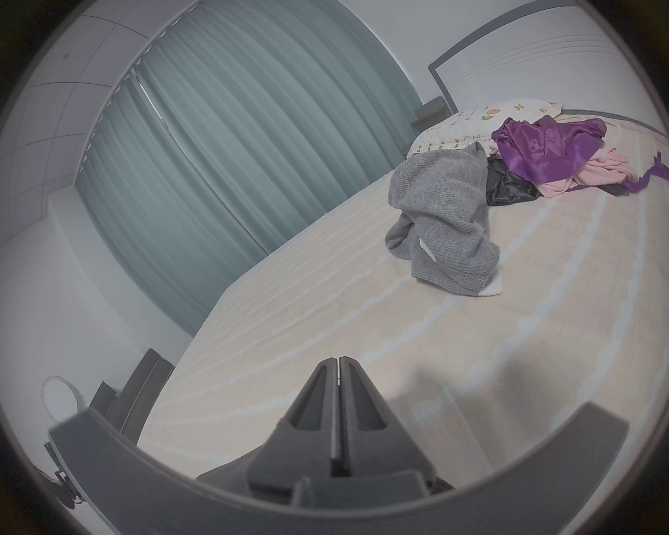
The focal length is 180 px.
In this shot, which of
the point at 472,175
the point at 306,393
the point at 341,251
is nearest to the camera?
the point at 306,393

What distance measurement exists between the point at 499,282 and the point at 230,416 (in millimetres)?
413

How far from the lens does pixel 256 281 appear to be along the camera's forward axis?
0.77 m

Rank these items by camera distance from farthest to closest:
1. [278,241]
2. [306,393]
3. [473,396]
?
[278,241] > [473,396] > [306,393]

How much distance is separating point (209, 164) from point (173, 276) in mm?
1157

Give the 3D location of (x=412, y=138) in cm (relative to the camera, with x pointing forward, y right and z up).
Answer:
(116.5, 61.8, 101.2)

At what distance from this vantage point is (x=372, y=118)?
1.05 meters

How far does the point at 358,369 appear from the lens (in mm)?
80

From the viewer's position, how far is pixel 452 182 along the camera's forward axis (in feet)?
0.61

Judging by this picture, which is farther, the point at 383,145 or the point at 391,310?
the point at 383,145

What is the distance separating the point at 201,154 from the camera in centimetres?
101.6

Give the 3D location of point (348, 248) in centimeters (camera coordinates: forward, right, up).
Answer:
(44.3, 3.6, 4.8)

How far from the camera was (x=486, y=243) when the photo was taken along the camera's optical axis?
0.14 metres

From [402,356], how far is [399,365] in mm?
10

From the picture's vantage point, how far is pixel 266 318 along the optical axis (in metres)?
0.42

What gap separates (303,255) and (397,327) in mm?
481

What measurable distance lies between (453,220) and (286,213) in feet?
4.16

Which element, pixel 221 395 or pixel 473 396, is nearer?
pixel 473 396

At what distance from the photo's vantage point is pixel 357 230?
1.636ft

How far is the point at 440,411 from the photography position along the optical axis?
0.10 metres

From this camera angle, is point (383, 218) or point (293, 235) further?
point (293, 235)

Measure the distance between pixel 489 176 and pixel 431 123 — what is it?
116.8 centimetres

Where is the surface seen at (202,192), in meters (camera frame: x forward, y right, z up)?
(1.144, -1.018, 0.584)
